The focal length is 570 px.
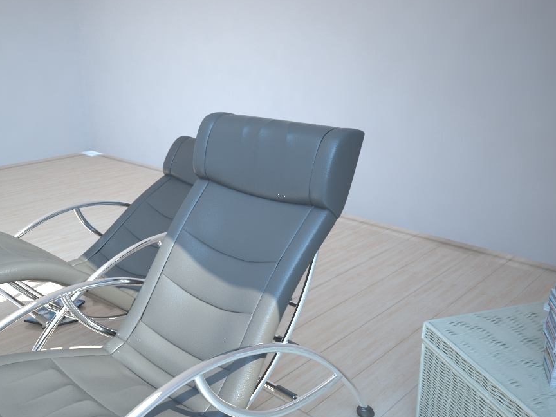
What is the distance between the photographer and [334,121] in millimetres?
4873

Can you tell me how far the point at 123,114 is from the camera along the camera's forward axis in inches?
275

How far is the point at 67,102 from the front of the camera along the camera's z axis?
730 centimetres

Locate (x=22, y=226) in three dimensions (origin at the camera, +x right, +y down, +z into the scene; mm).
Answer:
(-2180, 156, 4816)

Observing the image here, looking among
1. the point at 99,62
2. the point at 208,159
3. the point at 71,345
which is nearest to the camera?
the point at 208,159

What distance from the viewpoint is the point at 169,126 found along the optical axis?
642cm

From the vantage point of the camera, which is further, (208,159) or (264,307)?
(208,159)

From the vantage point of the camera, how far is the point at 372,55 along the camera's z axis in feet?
14.7

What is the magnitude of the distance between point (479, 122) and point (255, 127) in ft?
7.78

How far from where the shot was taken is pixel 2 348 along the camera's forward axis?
9.75ft

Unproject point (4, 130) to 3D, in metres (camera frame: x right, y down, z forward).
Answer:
(-3.29, -0.93, 6.78)

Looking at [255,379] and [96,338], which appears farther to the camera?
[96,338]

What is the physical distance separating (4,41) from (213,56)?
273 cm

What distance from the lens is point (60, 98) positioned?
722 cm

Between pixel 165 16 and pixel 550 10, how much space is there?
3.90m

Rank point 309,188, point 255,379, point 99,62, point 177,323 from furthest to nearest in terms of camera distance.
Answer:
1. point 99,62
2. point 177,323
3. point 309,188
4. point 255,379

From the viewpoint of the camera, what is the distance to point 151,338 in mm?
2200

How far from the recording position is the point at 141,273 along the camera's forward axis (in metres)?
2.95

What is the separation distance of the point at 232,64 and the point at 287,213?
3726 mm

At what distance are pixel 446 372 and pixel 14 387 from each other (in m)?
1.49

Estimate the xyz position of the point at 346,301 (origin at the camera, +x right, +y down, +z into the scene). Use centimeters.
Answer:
(42, 57, 350)

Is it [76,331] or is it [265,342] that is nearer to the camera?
[265,342]

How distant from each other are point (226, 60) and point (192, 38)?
54 cm
